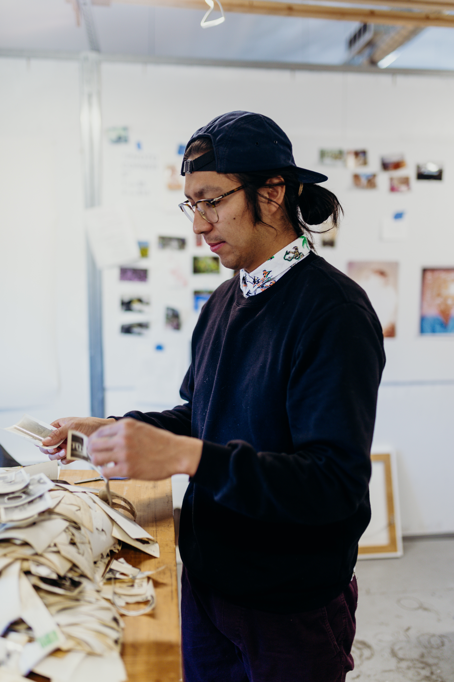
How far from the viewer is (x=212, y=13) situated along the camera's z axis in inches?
94.1

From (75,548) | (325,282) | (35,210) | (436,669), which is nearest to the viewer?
(75,548)

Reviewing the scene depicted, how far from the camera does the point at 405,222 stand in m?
2.55

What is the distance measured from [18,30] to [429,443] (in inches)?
119

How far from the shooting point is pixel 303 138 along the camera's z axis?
2436mm

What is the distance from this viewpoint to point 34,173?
2.27 m

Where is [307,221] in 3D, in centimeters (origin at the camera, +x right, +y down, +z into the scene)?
(18, -27, 108)

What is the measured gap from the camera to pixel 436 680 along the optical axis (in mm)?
1784

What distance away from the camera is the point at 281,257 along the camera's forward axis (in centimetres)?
99

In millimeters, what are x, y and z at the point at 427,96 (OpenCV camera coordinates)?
(1046, -1273, 2504)

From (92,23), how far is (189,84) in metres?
0.49

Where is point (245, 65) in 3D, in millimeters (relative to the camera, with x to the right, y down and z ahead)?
(90, -1344, 2348)

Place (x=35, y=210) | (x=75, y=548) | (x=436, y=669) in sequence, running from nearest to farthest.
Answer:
(x=75, y=548) → (x=436, y=669) → (x=35, y=210)

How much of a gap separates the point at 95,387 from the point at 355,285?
1.78 meters

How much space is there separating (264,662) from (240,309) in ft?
2.31

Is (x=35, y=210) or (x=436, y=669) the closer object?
(x=436, y=669)

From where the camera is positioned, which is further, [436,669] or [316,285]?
[436,669]

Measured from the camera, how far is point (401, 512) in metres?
2.73

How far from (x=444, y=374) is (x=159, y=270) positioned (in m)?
1.66

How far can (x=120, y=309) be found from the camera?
2.41 m

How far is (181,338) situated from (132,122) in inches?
42.3

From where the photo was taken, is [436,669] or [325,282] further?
[436,669]

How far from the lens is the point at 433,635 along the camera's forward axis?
6.63 ft
